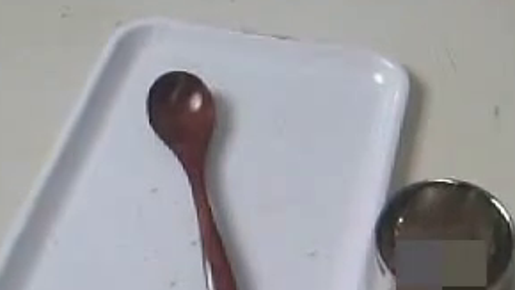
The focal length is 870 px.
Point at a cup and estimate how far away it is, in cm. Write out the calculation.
Pixel: (444, 253)
Edge pixels: (371, 255), (514, 275)
Apparent size = √((514 - 371)² + (275 - 255)²) = 144 px
Actual size ≈ 6.4 cm
Distance from the camera = focal length × actual size / apparent size = 870 × 6.4 / 144 = 38.7 cm
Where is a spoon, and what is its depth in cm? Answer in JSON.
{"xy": [180, 100], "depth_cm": 52.0}
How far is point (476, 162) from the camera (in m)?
0.515
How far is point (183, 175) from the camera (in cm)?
50.2
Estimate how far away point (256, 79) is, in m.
0.546
